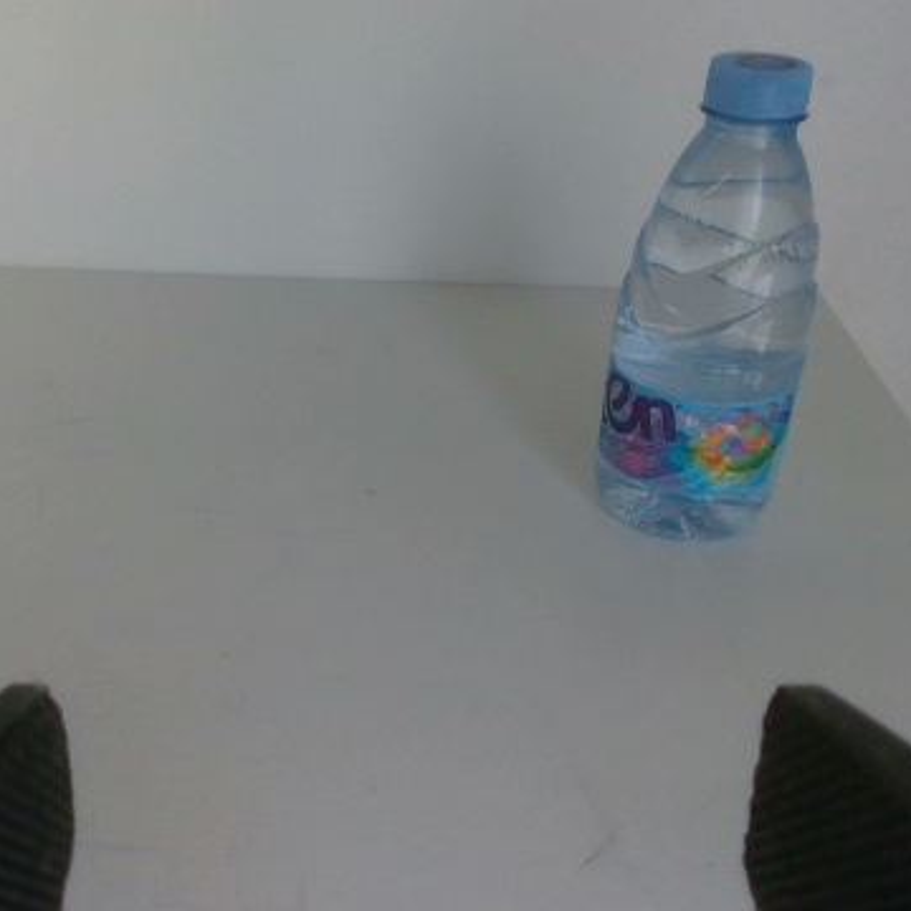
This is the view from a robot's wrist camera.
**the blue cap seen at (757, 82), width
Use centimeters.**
3.0 cm

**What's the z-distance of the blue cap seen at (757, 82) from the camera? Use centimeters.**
34.4 cm

